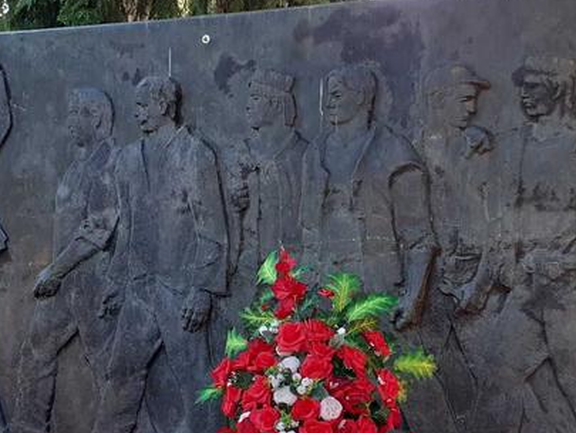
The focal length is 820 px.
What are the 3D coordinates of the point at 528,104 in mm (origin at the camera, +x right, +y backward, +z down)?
(1095, -3727, -507)

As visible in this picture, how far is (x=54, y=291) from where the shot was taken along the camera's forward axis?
15.0ft

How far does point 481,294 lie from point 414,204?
0.53 m

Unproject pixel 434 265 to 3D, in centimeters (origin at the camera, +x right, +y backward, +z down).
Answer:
(70, -387, 24)

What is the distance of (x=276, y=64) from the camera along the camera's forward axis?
166 inches

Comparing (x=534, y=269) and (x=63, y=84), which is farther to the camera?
(x=63, y=84)

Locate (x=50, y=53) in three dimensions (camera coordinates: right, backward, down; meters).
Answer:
(-1.34, -4.71, -0.91)

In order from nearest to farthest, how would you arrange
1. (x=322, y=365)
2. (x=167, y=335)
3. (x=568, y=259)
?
(x=322, y=365)
(x=568, y=259)
(x=167, y=335)

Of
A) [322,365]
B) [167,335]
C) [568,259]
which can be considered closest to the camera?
[322,365]

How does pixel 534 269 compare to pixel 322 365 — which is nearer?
pixel 322 365

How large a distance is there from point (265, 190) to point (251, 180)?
93 mm

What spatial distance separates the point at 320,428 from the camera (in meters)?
2.57

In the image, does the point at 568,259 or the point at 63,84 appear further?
the point at 63,84

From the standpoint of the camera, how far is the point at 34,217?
4.70 metres

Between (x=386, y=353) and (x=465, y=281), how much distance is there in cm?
106

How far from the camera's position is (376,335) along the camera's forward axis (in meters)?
2.90

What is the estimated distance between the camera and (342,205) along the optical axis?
4.01 metres

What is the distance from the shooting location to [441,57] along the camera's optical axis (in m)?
3.89

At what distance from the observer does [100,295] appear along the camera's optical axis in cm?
449

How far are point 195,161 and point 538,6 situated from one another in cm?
183

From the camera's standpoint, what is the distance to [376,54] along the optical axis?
158 inches

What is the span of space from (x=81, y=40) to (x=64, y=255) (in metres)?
1.20

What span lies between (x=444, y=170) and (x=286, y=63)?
3.21 ft
